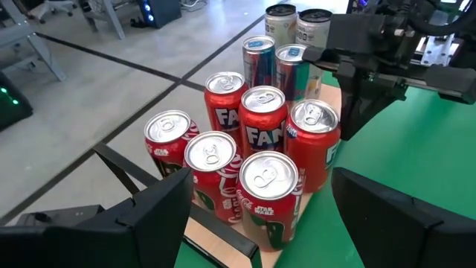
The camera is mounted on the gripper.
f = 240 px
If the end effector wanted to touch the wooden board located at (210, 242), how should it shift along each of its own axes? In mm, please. 48 to the left, 174 down and 142 forward
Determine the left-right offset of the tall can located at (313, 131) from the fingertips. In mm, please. 68 to the right
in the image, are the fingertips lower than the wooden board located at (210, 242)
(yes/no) no
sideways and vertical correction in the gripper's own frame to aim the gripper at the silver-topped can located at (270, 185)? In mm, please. 16 to the right and 60 down
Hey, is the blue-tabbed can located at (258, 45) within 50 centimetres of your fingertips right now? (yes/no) yes
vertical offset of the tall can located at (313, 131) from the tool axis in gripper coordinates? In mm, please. 28 down
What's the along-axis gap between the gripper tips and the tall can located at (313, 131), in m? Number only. 0.149
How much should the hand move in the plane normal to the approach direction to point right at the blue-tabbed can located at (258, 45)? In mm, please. 17 to the right and 61 up
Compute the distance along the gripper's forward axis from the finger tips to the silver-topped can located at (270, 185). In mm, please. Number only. 90
